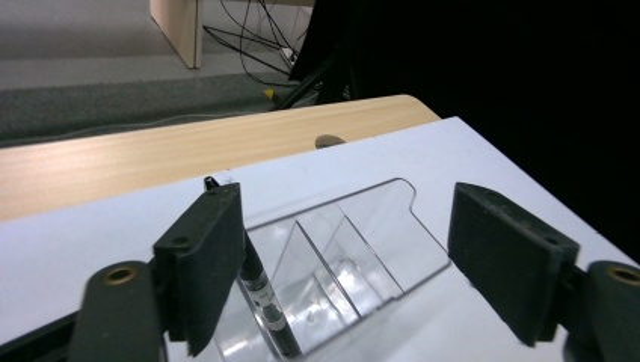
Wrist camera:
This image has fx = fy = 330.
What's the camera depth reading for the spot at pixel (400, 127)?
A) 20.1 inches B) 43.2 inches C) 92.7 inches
A
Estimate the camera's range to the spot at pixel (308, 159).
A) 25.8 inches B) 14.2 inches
B
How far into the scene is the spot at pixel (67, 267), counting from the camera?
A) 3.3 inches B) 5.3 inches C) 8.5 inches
C
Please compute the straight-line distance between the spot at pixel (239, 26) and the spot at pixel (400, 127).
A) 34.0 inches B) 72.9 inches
B
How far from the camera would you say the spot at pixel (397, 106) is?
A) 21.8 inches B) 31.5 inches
A
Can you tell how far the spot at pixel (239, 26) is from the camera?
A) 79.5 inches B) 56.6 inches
A
